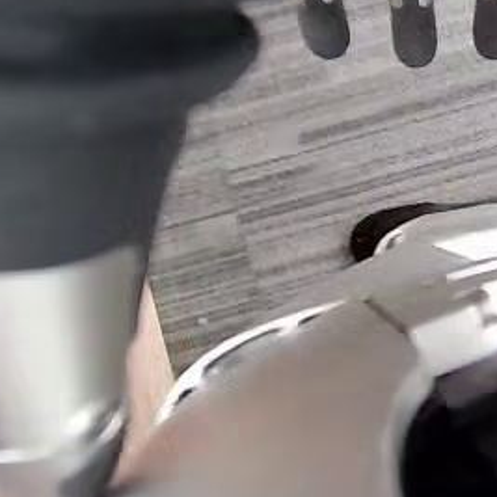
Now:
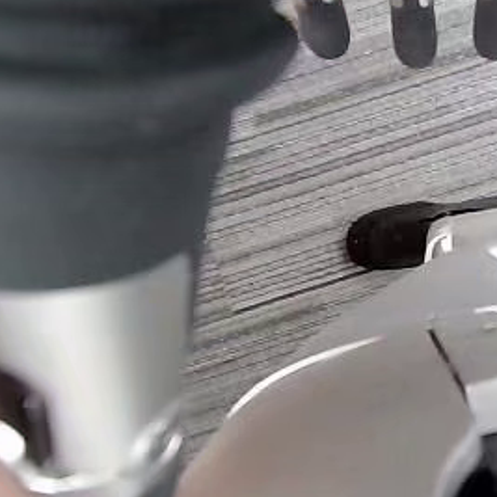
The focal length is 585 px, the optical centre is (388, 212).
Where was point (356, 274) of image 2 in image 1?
hidden
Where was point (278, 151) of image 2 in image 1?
[317, 168]
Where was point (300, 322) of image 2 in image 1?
hidden
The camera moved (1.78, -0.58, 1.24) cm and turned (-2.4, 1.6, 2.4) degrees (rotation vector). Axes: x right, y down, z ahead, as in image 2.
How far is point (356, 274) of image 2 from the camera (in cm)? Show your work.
Same point in image 1: hidden, so can't triangulate
Estimated depth ≈ 60.1 cm
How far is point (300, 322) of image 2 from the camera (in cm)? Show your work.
Same point in image 1: hidden, so can't triangulate
Estimated depth ≈ 60.8 cm
